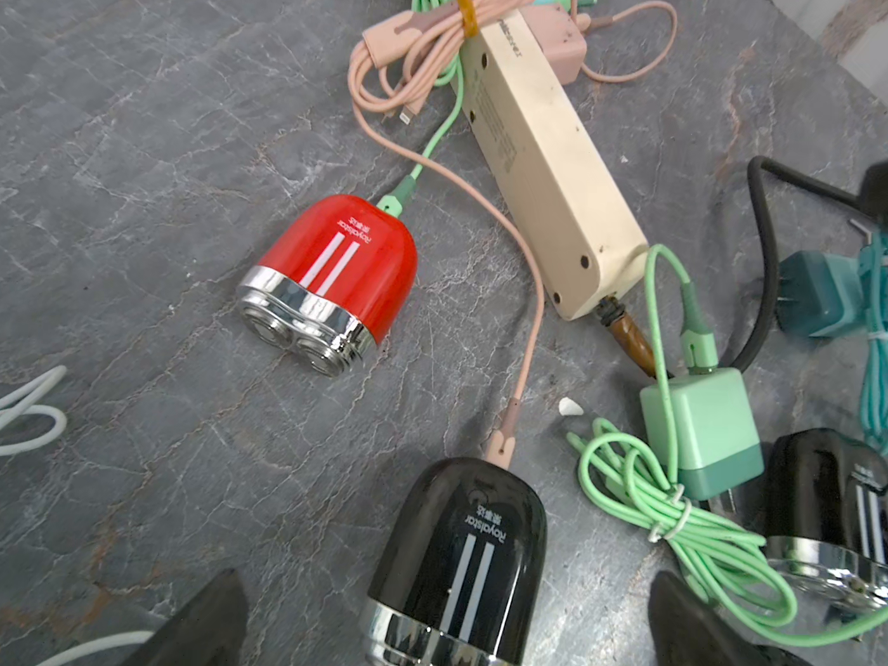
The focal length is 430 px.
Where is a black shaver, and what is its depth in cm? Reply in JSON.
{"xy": [458, 559], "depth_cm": 13.7}
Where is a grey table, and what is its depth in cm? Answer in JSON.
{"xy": [66, 176], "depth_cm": 18.6}
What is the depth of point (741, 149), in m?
0.30
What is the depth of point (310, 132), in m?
0.22
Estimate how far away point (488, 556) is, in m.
0.14
